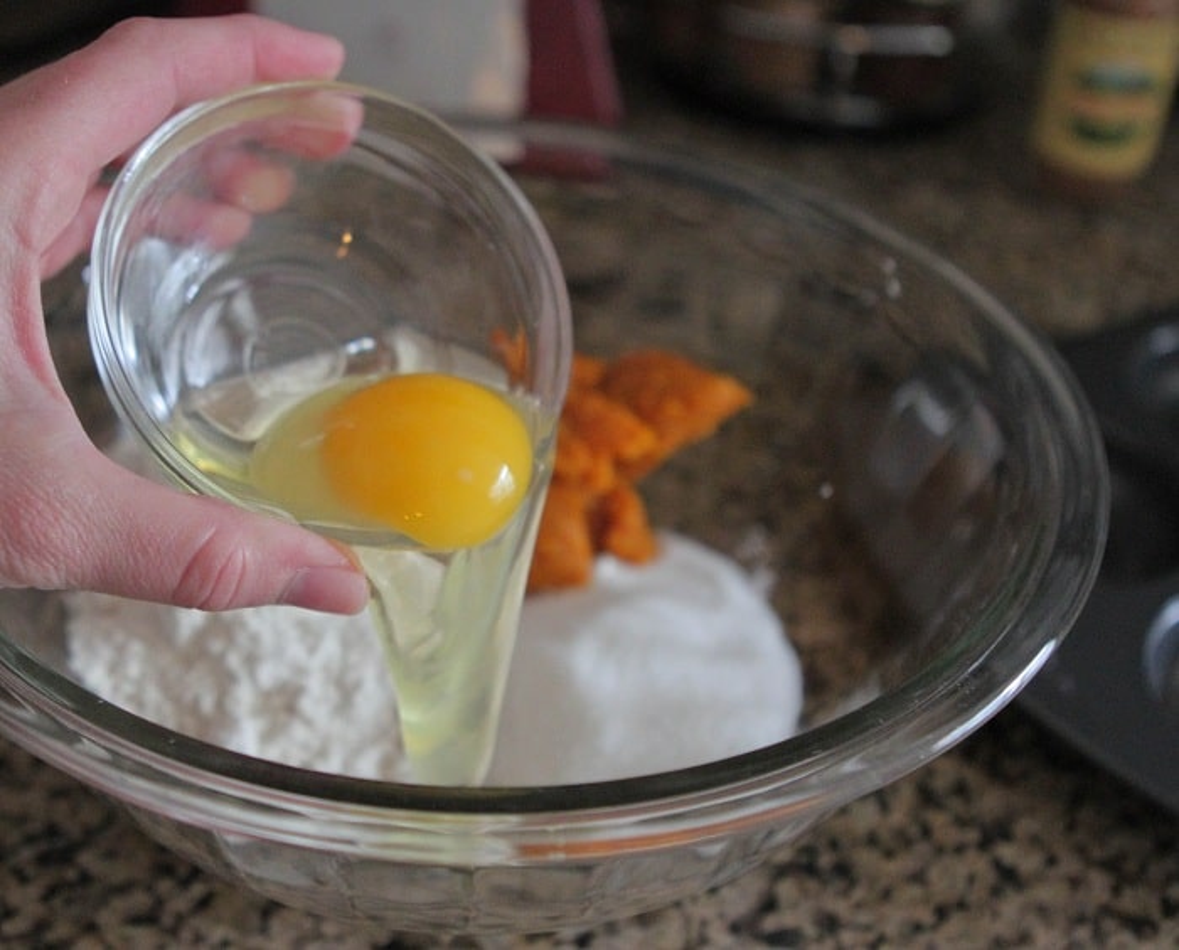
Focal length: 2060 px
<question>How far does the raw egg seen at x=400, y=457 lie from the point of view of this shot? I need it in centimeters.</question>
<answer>38.5 centimeters</answer>
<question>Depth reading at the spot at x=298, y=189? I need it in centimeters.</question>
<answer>43.4 centimeters</answer>
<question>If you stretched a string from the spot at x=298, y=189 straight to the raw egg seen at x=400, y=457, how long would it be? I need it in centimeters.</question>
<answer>8.0 centimeters</answer>
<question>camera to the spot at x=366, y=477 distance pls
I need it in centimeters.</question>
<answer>38.4 centimeters</answer>
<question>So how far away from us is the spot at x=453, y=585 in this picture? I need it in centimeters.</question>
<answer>39.8 centimeters</answer>
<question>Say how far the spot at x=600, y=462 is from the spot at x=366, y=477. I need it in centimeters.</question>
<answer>10.5 centimeters</answer>
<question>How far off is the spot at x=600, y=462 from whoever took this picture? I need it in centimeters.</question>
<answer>47.9 centimeters</answer>
